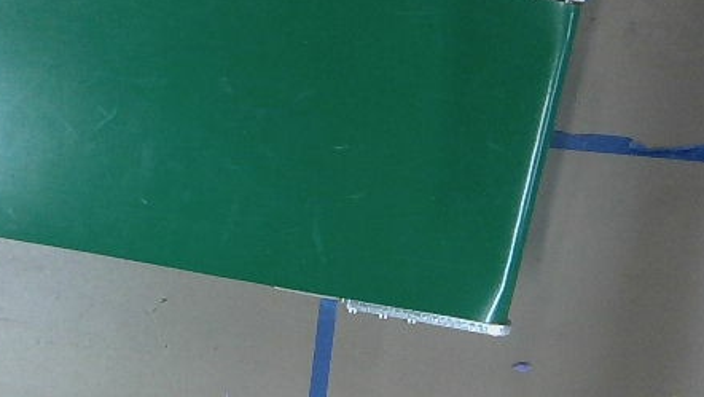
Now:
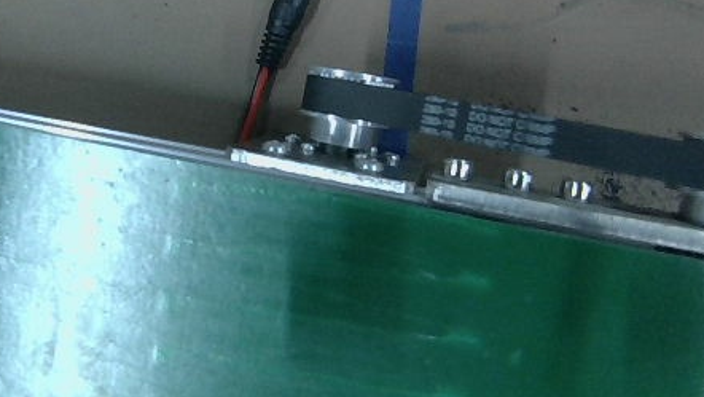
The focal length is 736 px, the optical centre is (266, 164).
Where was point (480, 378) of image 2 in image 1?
[436, 70]
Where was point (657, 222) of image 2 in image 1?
out of view
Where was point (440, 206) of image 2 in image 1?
out of view
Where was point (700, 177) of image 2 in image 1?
out of view
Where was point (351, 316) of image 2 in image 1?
[366, 39]
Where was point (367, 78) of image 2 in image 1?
out of view
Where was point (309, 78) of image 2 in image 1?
out of view
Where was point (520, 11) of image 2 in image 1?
out of view
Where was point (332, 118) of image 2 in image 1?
out of view
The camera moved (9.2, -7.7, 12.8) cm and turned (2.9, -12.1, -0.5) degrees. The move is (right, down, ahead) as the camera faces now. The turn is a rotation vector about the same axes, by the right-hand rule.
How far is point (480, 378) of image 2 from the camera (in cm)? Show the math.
In image 1: (436, 70)
Lens distortion: small
Corrected for the turn = (436, 70) rotated by (-2.9, 12.1, 0.5) degrees = (610, 104)
Shift in y = 104 - 378 = -274 px
Pixels from centre = 104 - 164 = -60 px
Depth = (focal length × move down - pixels from centre × move ahead) / shift = (736 × (-7.7) - (-60) × 12.8) / (-274) = (-5667.2 - (-768)) / (-274) = -4899.2 / (-274) = 17.9 cm
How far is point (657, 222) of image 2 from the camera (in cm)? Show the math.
In image 1: out of view, so can't triangulate
Estimated depth ≈ 16.6 cm
